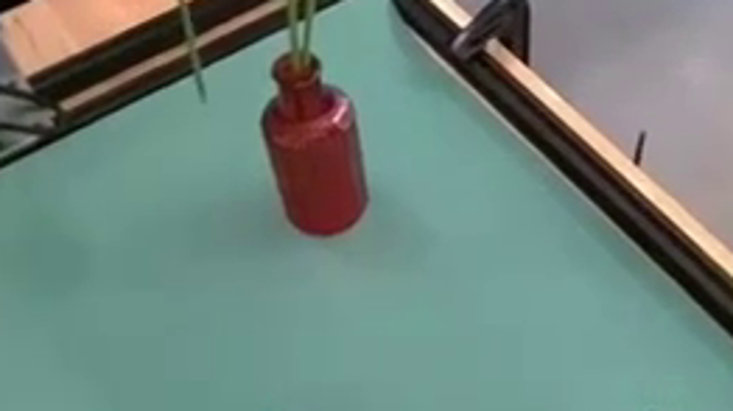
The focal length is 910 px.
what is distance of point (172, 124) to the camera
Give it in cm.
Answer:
70.3 centimeters
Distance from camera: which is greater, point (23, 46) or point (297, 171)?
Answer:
point (23, 46)
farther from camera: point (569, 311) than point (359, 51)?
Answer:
no
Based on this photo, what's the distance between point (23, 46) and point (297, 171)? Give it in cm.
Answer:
32.2 centimeters
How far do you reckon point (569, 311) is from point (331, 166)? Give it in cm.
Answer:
17.7 centimeters
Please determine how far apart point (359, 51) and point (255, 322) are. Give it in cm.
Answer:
24.9 centimeters
